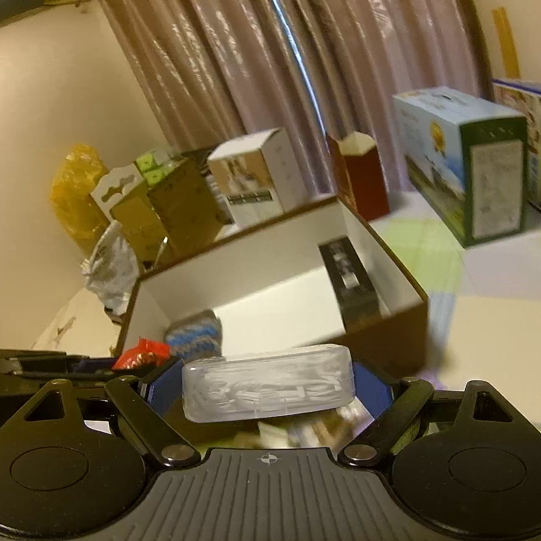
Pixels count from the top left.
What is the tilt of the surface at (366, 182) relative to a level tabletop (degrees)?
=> 89
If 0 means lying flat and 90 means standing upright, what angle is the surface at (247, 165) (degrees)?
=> 90
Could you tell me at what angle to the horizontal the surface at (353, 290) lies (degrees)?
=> 1
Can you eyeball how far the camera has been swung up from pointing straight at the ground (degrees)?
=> 55
